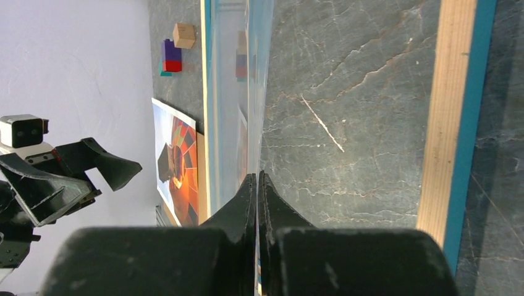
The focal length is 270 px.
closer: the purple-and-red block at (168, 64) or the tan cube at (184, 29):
The tan cube.
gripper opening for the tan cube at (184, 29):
3.7 centimeters.
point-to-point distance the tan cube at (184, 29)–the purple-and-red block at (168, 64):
10.3 centimeters.
